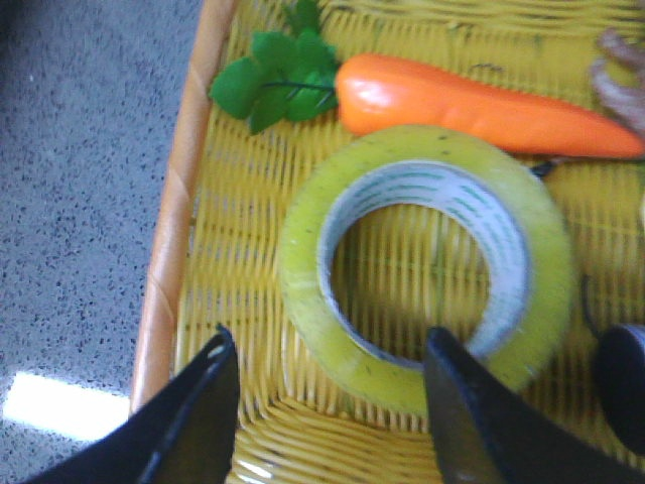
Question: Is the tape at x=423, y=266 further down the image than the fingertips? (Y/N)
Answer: N.

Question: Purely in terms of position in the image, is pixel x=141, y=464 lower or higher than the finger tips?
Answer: Lower.

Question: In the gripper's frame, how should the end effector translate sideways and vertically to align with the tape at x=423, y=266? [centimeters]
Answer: 4.9 to the right, 3.0 down

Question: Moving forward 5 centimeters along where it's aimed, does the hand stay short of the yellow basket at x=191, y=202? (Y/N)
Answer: Y.

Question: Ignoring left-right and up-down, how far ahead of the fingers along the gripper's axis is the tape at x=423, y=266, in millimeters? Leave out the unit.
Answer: 121

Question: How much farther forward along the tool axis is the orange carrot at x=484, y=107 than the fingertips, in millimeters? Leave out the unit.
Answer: 136

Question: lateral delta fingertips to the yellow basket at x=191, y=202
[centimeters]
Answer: 5.4 to the left

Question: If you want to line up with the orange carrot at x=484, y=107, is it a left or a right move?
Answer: right

